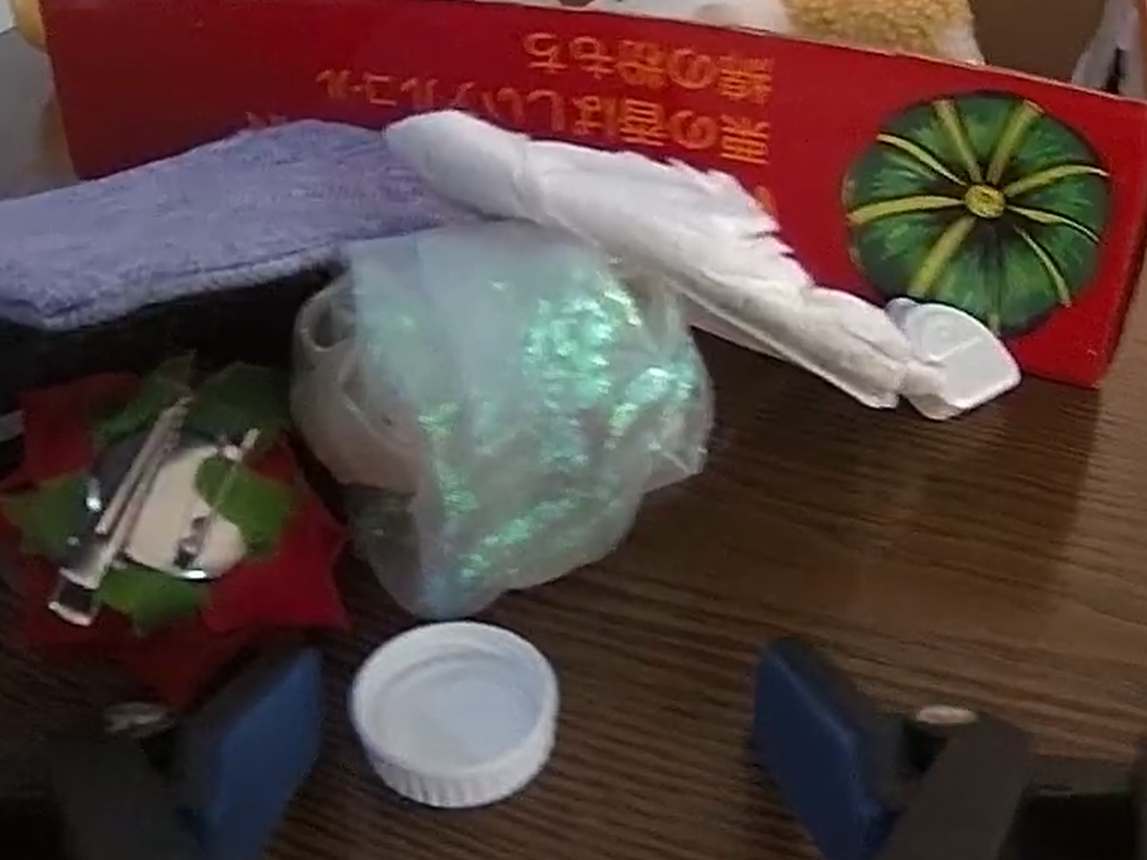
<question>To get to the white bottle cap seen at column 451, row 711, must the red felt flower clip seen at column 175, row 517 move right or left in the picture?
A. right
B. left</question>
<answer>A.</answer>
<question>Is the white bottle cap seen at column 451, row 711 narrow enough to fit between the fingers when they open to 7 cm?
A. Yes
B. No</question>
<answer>A.</answer>
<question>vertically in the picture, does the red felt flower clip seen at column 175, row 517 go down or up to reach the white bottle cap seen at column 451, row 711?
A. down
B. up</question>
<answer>A.</answer>
